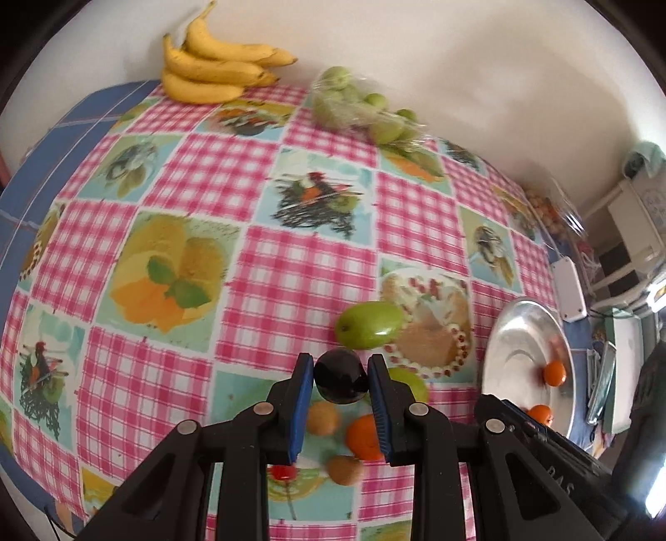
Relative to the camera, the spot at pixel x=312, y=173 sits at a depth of 26.2 cm.
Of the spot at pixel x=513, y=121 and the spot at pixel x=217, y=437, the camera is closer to the spot at pixel x=217, y=437.
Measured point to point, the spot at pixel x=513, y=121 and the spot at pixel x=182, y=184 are 57.9 cm apart.
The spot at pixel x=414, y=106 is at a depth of 35.3 cm.
